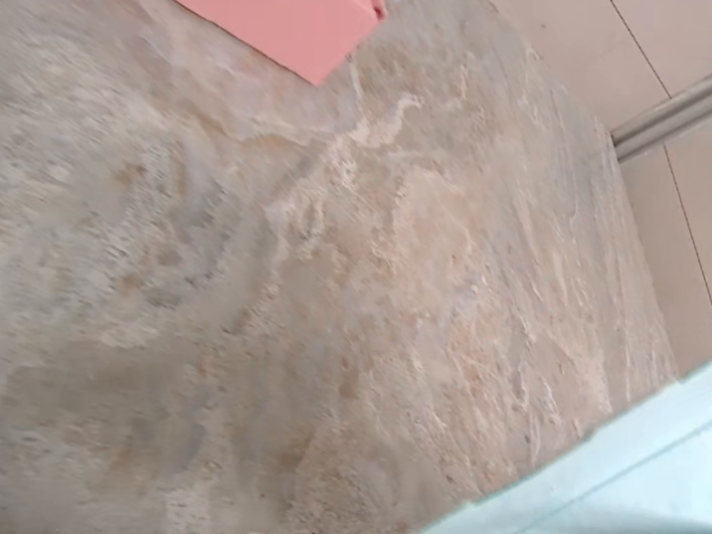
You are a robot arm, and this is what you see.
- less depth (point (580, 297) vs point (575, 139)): point (580, 297)
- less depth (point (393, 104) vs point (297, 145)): point (297, 145)
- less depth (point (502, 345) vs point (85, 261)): point (85, 261)
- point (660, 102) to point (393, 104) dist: 56.1 cm
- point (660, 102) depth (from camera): 80.1 cm
